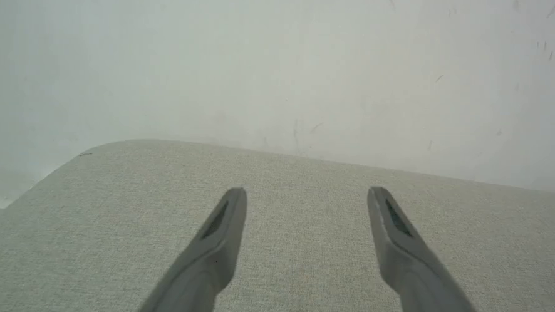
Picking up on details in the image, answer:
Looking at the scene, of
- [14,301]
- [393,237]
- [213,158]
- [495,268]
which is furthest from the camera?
[213,158]

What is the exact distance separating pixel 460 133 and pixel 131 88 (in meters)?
0.611

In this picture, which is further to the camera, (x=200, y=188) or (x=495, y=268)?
(x=200, y=188)

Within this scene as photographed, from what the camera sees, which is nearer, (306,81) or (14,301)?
(14,301)

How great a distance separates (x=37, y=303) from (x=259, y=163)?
0.253 meters

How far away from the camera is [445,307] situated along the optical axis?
58 mm

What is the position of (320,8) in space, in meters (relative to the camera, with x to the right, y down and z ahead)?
(0.067, -0.233, 0.482)

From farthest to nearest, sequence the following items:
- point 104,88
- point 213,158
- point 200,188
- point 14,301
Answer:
1. point 104,88
2. point 213,158
3. point 200,188
4. point 14,301

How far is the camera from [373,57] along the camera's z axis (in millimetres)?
508

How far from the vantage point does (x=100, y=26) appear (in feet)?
1.769

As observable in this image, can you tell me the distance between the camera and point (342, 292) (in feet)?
0.769

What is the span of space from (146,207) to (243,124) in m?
0.303

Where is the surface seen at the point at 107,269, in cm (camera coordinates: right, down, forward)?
(-12.9, 8.7, 25.5)

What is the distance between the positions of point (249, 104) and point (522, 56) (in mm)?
482

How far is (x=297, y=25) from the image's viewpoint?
1.637ft

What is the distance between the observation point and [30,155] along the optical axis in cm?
68.5

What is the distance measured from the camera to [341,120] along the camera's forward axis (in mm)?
571

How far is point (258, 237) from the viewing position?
0.284 metres

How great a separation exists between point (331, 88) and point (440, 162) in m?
0.270

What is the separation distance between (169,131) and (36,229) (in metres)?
0.342

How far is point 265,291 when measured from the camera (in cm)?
23.4

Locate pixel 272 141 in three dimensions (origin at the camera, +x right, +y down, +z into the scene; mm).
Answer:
(-8, -27, 610)
